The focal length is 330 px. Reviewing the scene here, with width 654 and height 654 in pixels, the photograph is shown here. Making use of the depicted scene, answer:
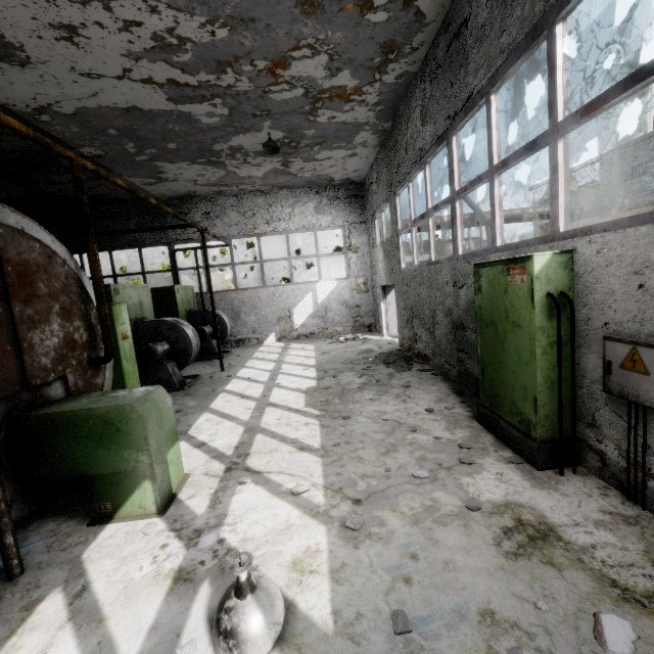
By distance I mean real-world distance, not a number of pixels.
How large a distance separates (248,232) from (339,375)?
30.4ft

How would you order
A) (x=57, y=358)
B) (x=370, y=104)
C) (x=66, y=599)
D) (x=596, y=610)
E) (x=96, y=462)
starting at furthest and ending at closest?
(x=370, y=104) → (x=57, y=358) → (x=96, y=462) → (x=66, y=599) → (x=596, y=610)

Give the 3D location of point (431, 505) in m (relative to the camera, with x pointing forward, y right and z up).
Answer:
(3.41, 1.09, -1.86)

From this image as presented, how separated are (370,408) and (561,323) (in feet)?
11.5

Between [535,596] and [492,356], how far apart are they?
9.23 feet

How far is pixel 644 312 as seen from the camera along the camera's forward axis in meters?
2.88

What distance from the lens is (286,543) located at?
10.2 ft

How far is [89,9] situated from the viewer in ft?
16.4

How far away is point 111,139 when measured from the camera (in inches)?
350

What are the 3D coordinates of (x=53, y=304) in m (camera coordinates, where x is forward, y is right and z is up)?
(4.38, -3.66, 0.31)

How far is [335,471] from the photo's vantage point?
13.8 ft

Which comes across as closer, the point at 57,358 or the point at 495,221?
the point at 57,358

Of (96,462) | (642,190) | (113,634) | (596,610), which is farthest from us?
(642,190)

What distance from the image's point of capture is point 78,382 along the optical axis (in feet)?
15.3

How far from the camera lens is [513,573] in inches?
101

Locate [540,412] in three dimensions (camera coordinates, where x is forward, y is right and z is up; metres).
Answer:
(3.74, 2.44, -0.98)

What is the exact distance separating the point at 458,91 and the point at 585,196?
113ft

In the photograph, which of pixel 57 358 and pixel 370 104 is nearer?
pixel 57 358

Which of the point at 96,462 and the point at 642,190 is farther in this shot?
the point at 642,190

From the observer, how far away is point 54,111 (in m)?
7.41

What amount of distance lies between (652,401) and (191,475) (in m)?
5.14

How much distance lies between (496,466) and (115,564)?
4.16 metres

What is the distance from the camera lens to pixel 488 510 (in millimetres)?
3252
